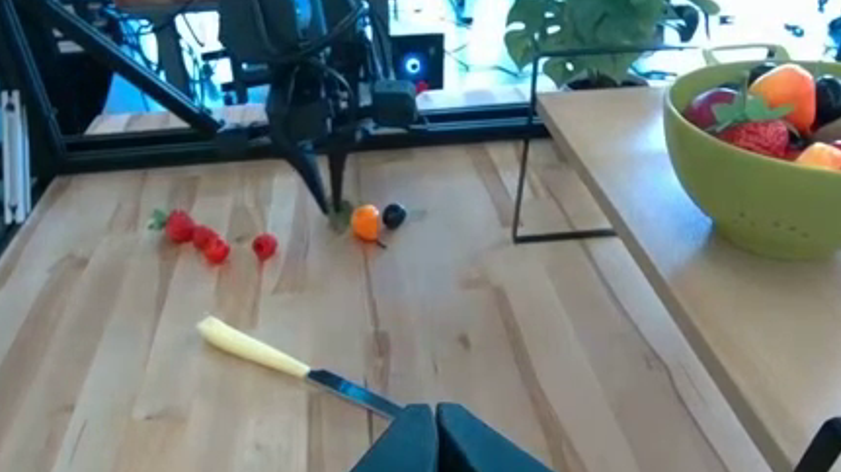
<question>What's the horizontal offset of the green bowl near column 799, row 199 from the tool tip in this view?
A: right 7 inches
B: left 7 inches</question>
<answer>A: right 7 inches</answer>
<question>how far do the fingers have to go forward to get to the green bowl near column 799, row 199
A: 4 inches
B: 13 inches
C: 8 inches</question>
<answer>C: 8 inches</answer>
